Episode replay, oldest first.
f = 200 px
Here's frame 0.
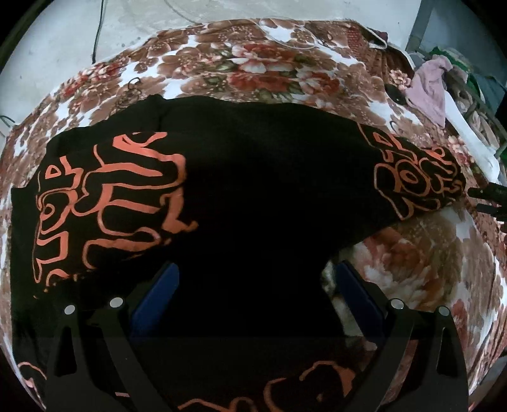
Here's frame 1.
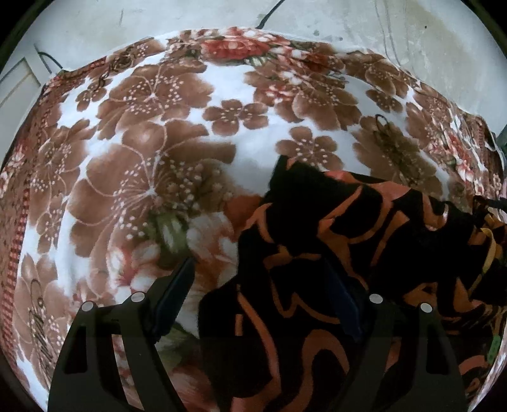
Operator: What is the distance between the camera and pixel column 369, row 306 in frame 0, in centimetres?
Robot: Around 7.2 centimetres.
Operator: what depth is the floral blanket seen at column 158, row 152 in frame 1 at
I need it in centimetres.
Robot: Around 19.5 centimetres.
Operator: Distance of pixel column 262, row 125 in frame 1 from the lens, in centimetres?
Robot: Around 23.9 centimetres.
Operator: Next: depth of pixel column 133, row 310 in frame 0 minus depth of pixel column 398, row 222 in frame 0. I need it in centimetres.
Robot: Around -13.6 centimetres.
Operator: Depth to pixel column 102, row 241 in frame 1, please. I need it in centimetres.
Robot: Around 14.4 centimetres.
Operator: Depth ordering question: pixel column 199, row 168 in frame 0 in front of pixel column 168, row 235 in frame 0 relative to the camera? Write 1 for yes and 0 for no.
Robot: 0
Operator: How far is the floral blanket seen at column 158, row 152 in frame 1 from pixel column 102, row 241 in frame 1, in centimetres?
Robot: Around 11.6 centimetres.
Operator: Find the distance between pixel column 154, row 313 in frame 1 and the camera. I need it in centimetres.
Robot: Around 6.5 centimetres.
